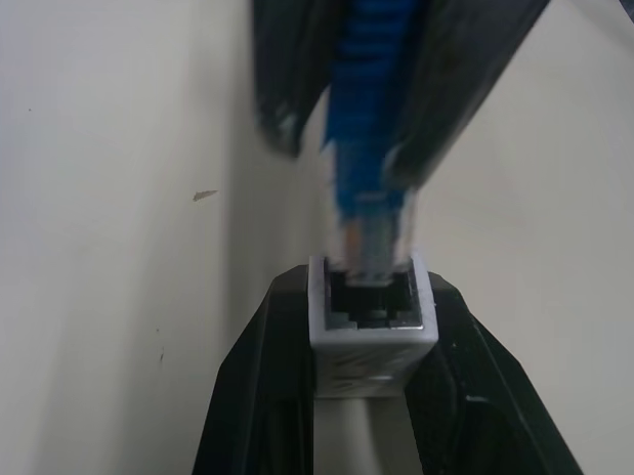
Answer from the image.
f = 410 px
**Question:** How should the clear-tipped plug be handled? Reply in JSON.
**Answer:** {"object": "clear-tipped plug", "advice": "Line it up with the socket and push gently, without forcing it."}

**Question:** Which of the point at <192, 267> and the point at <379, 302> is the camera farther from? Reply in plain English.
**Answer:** The point at <192, 267> is the more distant one.

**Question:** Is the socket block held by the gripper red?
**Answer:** No, it is white or light grey.

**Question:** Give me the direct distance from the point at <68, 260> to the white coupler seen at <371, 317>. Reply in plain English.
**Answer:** Roughly 3.3 inches in a straight line.

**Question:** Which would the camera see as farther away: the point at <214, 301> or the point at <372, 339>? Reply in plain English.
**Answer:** The point at <214, 301> is further.

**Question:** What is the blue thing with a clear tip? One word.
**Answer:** Plug

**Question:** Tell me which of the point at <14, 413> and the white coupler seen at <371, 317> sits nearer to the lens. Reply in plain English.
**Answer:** The white coupler seen at <371, 317> sits closer.

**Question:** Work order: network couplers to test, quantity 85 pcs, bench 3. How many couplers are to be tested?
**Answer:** 85 pcs

